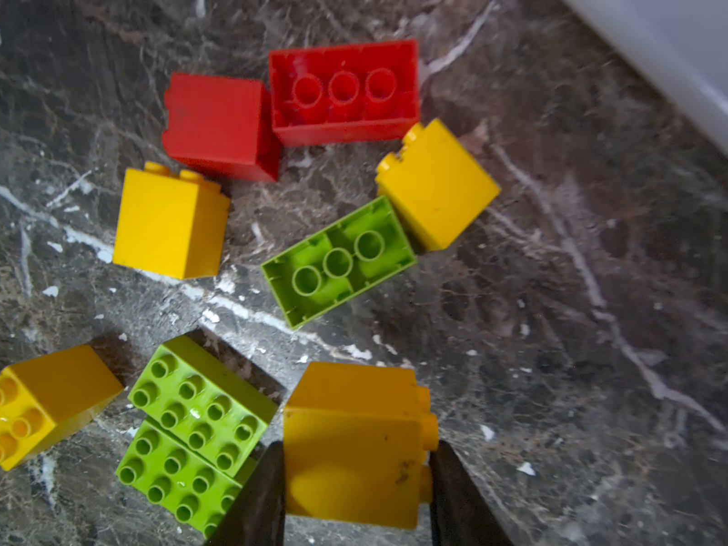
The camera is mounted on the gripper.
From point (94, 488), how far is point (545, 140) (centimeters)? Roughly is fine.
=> About 30 centimeters, straight-line.
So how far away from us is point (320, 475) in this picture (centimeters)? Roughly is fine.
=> Its depth is about 8 centimeters.
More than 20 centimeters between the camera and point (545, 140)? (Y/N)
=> N
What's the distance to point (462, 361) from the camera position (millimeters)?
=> Close to 162 millimeters.
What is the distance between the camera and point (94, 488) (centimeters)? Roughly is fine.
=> I'd estimate 17 centimeters.
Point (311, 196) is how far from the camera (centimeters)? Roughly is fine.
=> Its depth is about 16 centimeters.
